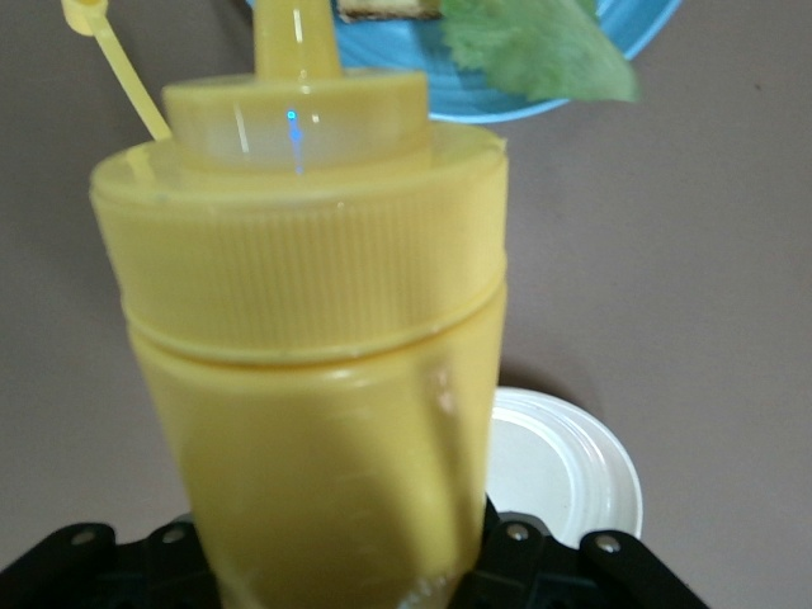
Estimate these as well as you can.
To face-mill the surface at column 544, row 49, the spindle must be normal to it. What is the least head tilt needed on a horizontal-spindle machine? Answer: 58 deg
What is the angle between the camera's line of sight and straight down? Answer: 20 deg
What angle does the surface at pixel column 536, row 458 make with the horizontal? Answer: 4 deg
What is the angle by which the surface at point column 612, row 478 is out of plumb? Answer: 64 deg
